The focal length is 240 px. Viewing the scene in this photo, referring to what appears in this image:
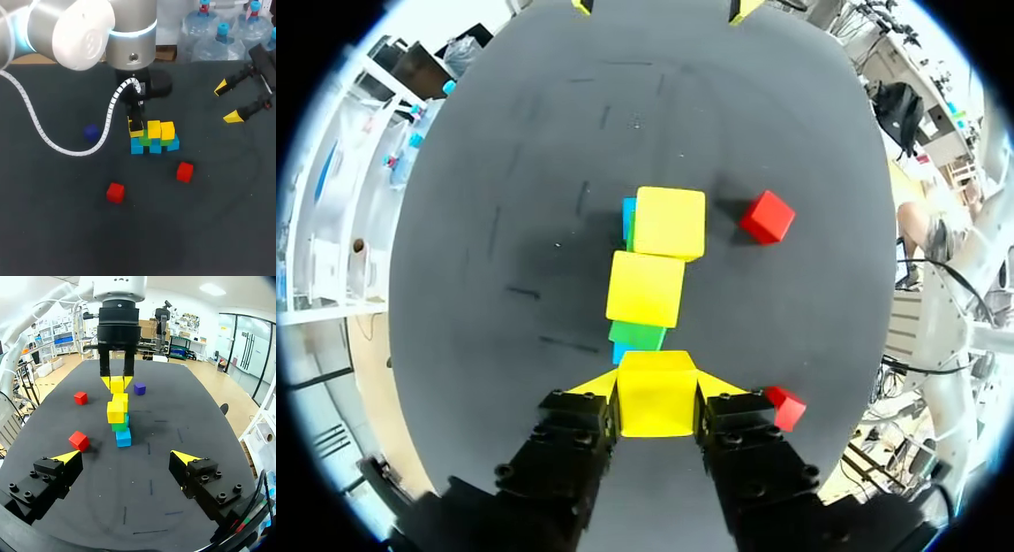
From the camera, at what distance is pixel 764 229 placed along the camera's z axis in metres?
0.168

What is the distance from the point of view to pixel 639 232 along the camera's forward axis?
0.103 metres

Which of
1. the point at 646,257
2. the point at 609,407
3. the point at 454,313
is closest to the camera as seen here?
the point at 609,407

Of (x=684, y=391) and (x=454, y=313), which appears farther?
(x=454, y=313)

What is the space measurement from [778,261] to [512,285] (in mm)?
237

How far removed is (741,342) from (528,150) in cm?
27.0

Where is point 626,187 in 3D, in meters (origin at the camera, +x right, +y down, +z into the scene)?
(-0.025, -0.079, 0.192)

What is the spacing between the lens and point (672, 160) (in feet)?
0.633

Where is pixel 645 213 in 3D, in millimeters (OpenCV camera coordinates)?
(-5, -30, 103)

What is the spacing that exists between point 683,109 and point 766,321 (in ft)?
0.711

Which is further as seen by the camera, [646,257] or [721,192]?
[721,192]

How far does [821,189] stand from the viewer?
0.648 feet

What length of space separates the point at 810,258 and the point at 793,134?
5.49 inches

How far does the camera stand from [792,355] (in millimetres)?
196

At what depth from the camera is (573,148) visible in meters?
0.191

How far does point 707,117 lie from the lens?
19.4 cm

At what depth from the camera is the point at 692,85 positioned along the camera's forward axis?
7.63 inches

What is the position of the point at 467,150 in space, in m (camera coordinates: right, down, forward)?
(-0.222, -0.154, 0.188)

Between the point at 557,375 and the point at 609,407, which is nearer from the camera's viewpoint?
the point at 609,407

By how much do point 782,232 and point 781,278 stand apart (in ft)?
0.159

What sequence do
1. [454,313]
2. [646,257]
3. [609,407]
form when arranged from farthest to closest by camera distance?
[454,313], [646,257], [609,407]

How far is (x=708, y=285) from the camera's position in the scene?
0.636 ft

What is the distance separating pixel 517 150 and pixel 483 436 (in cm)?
32.2
